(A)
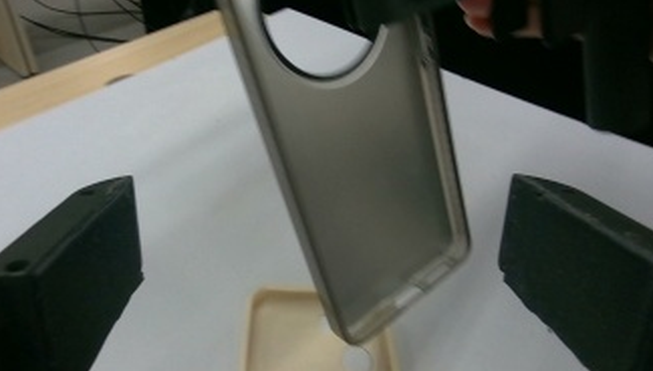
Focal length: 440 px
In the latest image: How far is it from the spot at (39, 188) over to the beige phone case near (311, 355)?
225 mm.
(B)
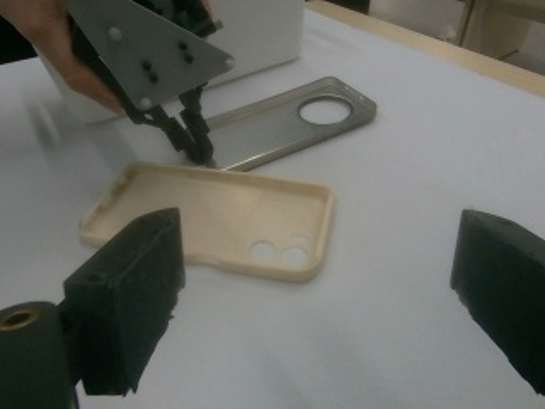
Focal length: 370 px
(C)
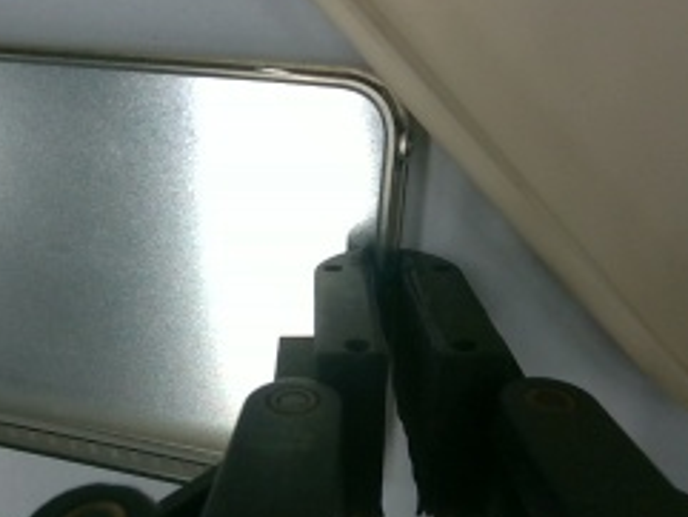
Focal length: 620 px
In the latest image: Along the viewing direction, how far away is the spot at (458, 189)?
98 mm.
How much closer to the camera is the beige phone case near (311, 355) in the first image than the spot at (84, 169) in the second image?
76 mm.
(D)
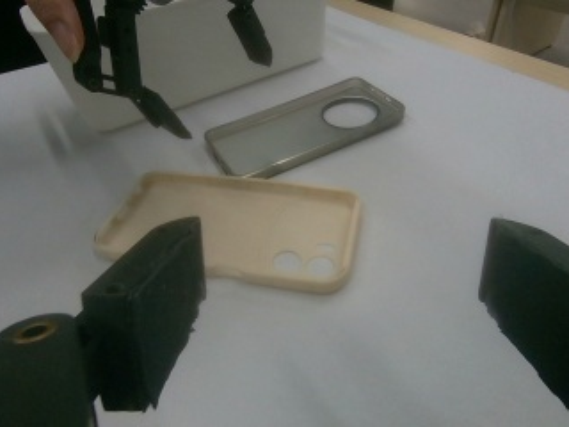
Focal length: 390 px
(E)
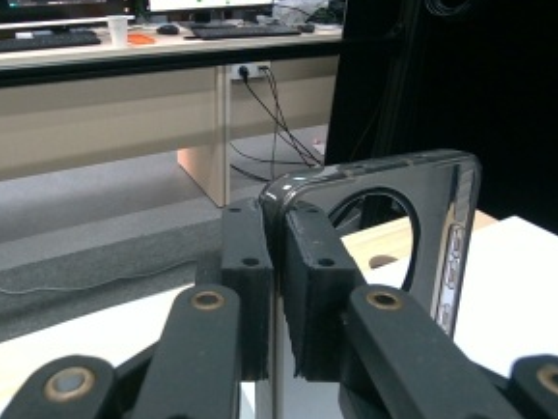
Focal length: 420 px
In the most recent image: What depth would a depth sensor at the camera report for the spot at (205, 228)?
1803 mm.
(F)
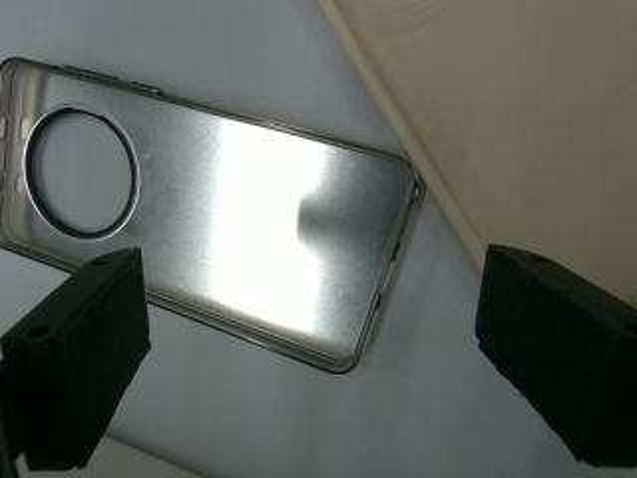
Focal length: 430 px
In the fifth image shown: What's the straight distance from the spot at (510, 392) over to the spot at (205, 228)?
1779 mm.
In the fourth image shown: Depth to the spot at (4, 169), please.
342 mm.
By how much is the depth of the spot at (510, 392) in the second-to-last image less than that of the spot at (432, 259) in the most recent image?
87 mm.
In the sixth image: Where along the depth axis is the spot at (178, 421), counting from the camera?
183 mm.
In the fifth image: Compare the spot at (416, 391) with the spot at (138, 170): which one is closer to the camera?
The spot at (416, 391).
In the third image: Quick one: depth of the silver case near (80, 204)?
116 mm.
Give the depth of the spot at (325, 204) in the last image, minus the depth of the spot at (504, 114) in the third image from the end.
-183 mm.
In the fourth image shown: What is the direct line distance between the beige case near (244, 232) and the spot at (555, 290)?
207 mm.
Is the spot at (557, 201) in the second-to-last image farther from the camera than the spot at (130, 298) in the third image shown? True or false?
True.
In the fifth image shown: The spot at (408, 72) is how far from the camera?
1434 mm.
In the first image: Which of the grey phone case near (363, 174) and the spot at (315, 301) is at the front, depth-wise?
The grey phone case near (363, 174).
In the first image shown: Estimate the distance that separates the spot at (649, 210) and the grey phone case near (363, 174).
314 mm.
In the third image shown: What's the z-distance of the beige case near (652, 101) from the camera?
90 mm.
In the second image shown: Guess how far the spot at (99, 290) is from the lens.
63 mm.
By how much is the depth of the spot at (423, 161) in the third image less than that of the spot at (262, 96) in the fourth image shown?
293 mm.
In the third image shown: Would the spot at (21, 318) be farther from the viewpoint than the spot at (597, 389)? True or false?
True.
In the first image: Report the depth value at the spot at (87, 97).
381 mm.
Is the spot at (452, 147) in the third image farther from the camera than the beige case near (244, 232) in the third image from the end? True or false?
False.
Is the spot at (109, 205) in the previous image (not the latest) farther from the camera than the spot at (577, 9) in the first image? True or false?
True.
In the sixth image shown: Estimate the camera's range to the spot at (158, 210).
168 mm.
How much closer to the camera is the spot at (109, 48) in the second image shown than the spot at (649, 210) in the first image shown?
186 mm.
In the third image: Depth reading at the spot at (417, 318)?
80 mm.
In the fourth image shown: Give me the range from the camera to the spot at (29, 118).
401 mm.
